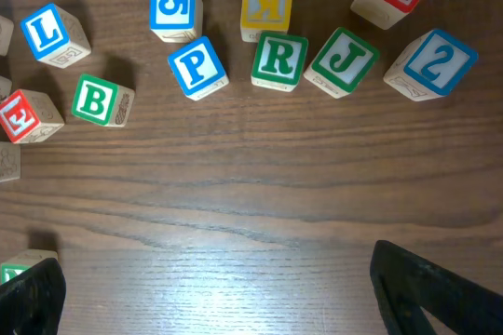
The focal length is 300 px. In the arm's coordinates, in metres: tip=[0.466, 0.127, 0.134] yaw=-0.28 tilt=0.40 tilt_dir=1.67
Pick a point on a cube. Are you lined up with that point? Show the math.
Cube: pixel (430, 66)
Spot straight below the gripper: (236, 201)
Error right in the image ≈ 0.115 m
Error up in the image ≈ 0.088 m
Image right, in the arm's axes = (cos(yaw), sin(yaw)) = (cos(-0.28), sin(-0.28)) = (0.961, -0.276)
Image up, in the arm's axes = (-sin(yaw), cos(yaw)) = (0.276, 0.961)
Move = error right * image right + error up * image up = 0.115 * (0.961, -0.276) + 0.088 * (0.276, 0.961) = (0.135, 0.053) m
Target = tip + move = (0.466, 0.127) + (0.135, 0.053) = (0.601, 0.180) m
Length of the move = sqrt(0.135^2 + 0.053^2) = 0.145 m
Lined up (within 0.02 m)? 0.145 >= 0.02, so no
